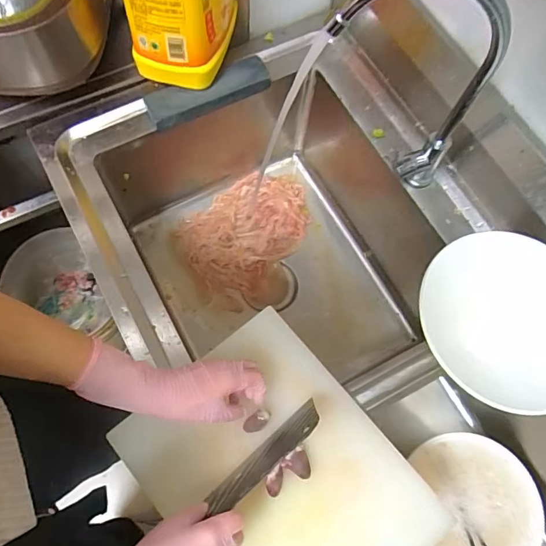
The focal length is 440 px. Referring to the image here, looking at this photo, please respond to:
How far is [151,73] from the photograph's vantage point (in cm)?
70.5

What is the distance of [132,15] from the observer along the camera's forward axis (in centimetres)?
62.3

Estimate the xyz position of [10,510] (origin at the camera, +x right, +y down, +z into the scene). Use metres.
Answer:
(-0.222, 0.201, 0.346)

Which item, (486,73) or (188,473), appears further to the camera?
(486,73)

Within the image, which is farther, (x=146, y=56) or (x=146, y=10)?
(x=146, y=56)

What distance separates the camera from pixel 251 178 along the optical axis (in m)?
0.967

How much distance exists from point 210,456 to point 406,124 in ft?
2.011

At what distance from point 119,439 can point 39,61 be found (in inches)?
20.24

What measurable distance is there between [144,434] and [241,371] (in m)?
0.152

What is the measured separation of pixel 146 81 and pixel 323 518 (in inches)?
27.29

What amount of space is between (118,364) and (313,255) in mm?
584

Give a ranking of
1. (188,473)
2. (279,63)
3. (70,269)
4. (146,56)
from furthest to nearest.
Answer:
(70,269) → (279,63) → (146,56) → (188,473)

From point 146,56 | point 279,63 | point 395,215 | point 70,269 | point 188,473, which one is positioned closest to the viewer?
point 188,473

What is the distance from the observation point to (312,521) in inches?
19.73

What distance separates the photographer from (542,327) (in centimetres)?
59.8

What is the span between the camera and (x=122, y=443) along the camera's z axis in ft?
1.674

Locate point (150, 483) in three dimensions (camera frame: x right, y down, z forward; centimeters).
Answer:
(-14.4, 24.6, 48.9)

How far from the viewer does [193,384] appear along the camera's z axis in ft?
1.510

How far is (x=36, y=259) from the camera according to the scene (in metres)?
1.104

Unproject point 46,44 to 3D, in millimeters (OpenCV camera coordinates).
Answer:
(-321, -321, 627)

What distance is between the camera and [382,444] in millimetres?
541

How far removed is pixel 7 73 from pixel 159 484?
58.1cm
